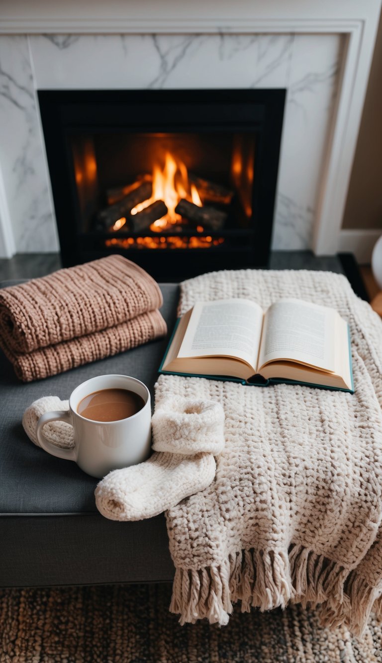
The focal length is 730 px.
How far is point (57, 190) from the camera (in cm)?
186.9
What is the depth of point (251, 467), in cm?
88.7
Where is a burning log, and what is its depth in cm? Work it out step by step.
Location: (125, 205)
Edges: (100, 223), (151, 185)
Apparent size = sqrt((151 - 100)^2 + (223 - 185)^2) = 64 px
Real size ≈ 17.1 cm
Depth = focal length * real size / apparent size = 730 * 17.1 / 64 = 195.0 cm
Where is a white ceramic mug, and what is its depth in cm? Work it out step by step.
Location: (103, 435)
Edges: (43, 448), (150, 415)
Apparent size = sqrt((150 - 43)^2 + (448 - 415)^2) = 112 px
Real size ≈ 13.7 cm
Depth = focal length * real size / apparent size = 730 * 13.7 / 112 = 89.3 cm
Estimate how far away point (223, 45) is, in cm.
173.4
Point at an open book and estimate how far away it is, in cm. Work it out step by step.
Location: (262, 344)
Edges: (171, 338), (349, 348)
Apparent size = sqrt((349 - 171)^2 + (348 - 338)^2) = 178 px
Real size ≈ 25.7 cm
Depth = focal length * real size / apparent size = 730 * 25.7 / 178 = 105.4 cm
